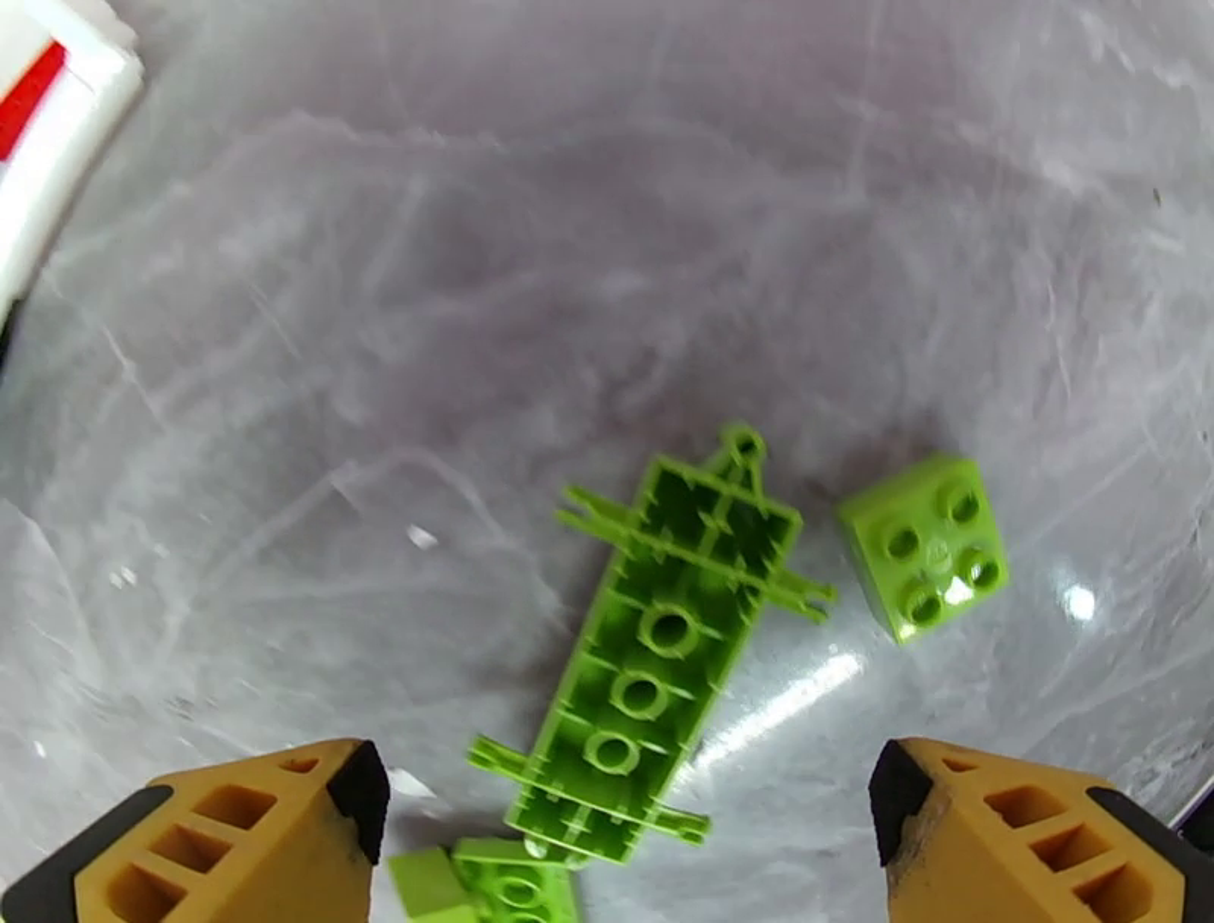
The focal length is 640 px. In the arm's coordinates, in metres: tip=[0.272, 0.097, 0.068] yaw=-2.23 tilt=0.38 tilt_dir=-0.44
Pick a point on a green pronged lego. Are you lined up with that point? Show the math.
Green pronged lego: at (920, 530)
Going straight down, the gripper lands at: (646, 686)
Offset right in the image: about 0.056 m
Offset up in the image: about 0.032 m
Image right, in the arm's axes = (cos(yaw), sin(yaw)) = (cos(-2.23), sin(-2.23)) = (-0.612, -0.790)
Image up, in the arm's axes = (-sin(yaw), cos(yaw)) = (0.790, -0.612)
Move = offset right * image right + offset up * image up = 0.056 * (-0.612, -0.790) + 0.032 * (0.790, -0.612) = (-0.009, -0.064) m
New position = tip + move = (0.272, 0.097) + (-0.009, -0.064) = (0.263, 0.033) m
Length of the move = sqrt((-0.009)^2 + (-0.064)^2) = 0.065 m
Lined up (within 0.02 m)? 0.065 >= 0.02, so no
